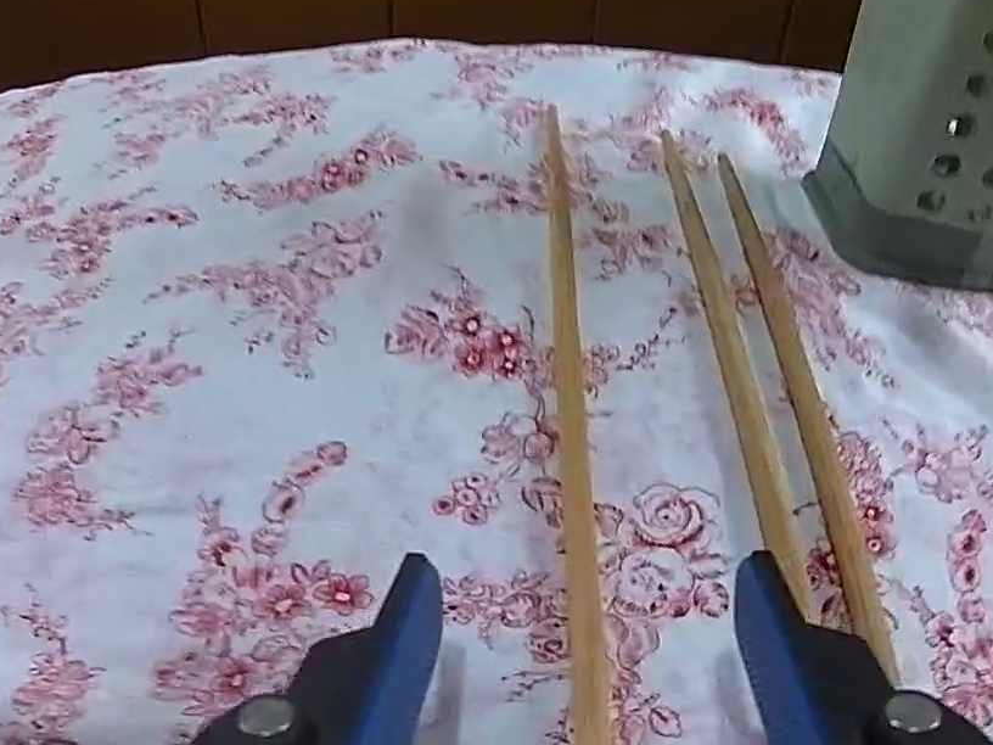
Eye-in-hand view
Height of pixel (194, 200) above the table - 0.0 cm
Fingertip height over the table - 2.3 cm
